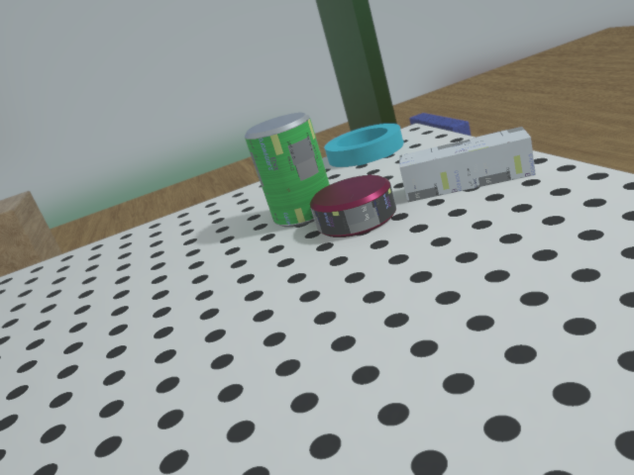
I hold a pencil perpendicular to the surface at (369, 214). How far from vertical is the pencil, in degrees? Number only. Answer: 90
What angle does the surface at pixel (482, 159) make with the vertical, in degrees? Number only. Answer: 0
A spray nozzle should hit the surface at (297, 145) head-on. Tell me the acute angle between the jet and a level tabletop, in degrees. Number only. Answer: 0
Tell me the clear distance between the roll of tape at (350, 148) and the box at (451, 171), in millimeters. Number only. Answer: 144
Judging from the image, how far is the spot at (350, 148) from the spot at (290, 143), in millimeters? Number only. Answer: 195
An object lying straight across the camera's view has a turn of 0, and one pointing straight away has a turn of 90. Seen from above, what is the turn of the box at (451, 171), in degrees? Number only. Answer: 8
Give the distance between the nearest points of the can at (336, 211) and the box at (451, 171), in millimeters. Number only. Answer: 14
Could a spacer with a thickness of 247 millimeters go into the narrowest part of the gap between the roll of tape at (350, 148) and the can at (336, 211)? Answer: no
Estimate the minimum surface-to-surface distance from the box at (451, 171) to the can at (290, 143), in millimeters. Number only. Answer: 83
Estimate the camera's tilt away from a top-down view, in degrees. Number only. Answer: 68
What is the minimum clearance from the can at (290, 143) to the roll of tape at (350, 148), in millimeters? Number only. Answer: 115
